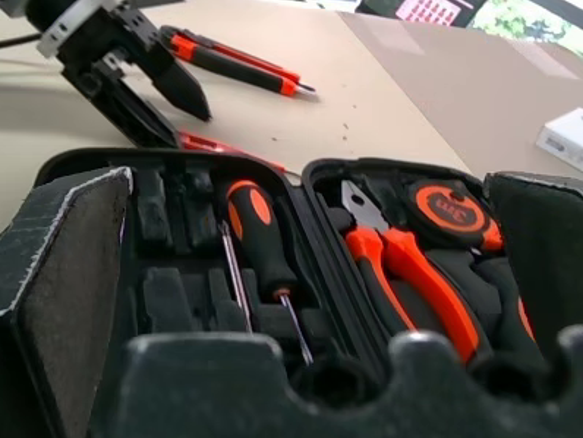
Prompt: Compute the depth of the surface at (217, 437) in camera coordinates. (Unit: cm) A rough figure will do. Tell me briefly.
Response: I'd say 5 cm.

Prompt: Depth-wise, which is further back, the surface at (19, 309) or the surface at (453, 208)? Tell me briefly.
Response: The surface at (453, 208), I'd say.

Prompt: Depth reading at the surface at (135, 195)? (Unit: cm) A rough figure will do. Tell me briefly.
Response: Close to 32 cm.

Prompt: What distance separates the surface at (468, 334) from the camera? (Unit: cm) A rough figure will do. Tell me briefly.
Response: Estimated at 28 cm.

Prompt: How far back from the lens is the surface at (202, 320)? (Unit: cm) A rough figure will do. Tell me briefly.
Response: It's about 26 cm away.

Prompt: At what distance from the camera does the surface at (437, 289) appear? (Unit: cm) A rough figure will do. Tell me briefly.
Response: 30 cm, roughly.

